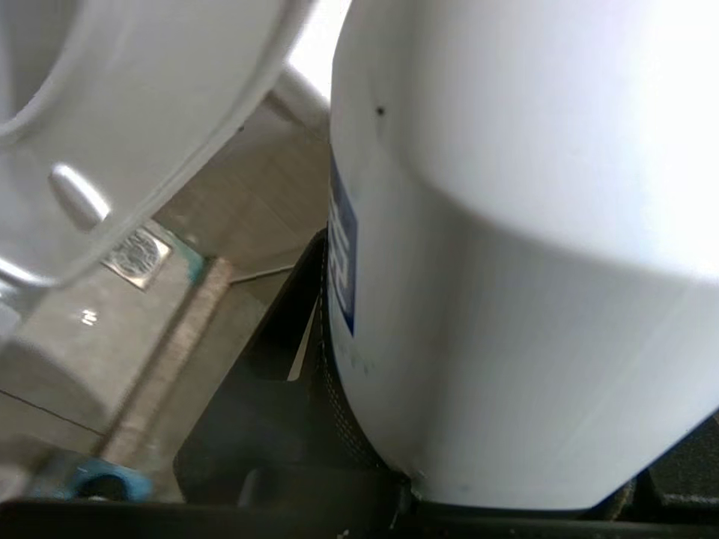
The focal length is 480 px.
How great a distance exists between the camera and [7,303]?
1.310ft

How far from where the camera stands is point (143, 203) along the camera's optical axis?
282 millimetres

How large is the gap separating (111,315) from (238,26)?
32.33 inches

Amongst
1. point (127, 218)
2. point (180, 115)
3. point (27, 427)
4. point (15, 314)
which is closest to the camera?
point (180, 115)

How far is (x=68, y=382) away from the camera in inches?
32.37

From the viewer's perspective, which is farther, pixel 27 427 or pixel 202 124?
pixel 27 427

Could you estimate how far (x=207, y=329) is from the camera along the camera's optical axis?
0.92 metres

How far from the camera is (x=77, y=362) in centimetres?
83.7

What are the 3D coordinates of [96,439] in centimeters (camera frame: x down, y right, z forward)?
(27.5, -42.4, 81.5)

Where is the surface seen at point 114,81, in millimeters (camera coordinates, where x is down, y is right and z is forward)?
(-81, -104, 215)

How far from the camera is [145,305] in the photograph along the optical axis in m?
0.94

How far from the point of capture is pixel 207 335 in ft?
2.99

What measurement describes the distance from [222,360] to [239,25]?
79.9 centimetres

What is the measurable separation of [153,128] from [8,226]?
5.80 inches

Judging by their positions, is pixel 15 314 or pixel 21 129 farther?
pixel 15 314

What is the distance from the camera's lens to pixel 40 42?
23.0cm

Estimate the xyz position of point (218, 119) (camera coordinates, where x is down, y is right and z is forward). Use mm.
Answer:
(-70, -65, 230)

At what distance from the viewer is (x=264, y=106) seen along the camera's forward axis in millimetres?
236

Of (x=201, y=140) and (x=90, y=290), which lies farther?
(x=90, y=290)

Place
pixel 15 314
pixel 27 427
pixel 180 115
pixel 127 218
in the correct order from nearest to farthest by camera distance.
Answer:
pixel 180 115, pixel 127 218, pixel 15 314, pixel 27 427

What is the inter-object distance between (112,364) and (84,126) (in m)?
0.74

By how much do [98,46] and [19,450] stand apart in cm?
76.7

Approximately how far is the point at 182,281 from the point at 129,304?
11.1 centimetres
